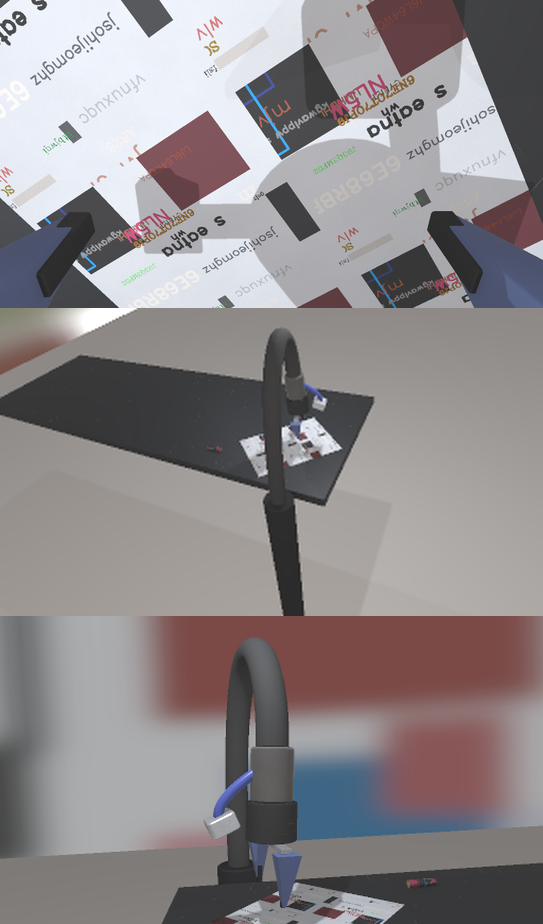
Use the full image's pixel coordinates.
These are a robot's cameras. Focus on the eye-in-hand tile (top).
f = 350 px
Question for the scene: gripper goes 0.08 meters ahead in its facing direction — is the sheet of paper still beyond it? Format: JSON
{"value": false}
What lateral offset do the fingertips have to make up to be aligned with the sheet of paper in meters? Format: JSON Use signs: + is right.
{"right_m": -0.003}
